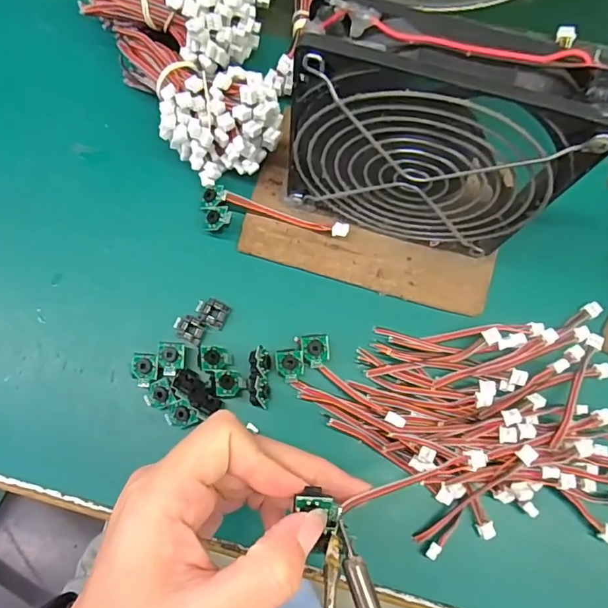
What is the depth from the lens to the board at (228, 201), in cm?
28.3
